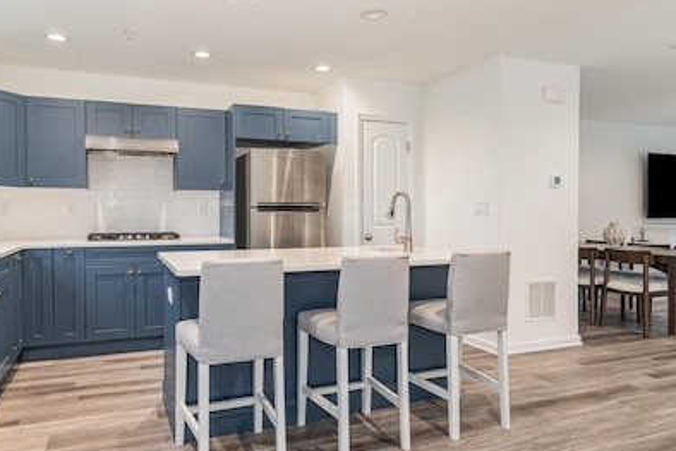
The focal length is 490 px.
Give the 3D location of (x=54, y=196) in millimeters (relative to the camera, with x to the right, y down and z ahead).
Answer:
(-2606, -269, 4259)

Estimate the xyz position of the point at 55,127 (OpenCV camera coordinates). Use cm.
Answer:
(-243, -84, 398)

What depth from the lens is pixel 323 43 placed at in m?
3.77

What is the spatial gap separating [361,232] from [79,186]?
2639mm

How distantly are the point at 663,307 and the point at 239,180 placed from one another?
5696 millimetres

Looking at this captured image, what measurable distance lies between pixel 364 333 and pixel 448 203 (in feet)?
9.11

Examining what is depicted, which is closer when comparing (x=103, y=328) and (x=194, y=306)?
(x=194, y=306)

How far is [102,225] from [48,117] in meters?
1.07

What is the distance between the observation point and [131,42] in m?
3.57

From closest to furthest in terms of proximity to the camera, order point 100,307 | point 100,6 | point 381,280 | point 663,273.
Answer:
point 381,280, point 100,6, point 100,307, point 663,273

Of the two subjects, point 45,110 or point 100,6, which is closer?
point 100,6

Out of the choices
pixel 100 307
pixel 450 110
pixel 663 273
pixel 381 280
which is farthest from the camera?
pixel 663 273

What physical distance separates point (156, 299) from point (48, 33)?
2.22 m

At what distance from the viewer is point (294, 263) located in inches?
103

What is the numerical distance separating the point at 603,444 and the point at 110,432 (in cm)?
256

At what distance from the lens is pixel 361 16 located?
3260 mm

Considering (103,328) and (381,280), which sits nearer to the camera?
(381,280)

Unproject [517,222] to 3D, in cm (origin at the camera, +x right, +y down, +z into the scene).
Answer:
(151, -4, 437)

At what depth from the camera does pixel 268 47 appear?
12.4 ft

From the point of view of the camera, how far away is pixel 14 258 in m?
3.34

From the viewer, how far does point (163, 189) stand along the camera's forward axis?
4.66 meters

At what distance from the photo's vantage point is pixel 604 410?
315 centimetres

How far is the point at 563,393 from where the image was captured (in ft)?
11.2
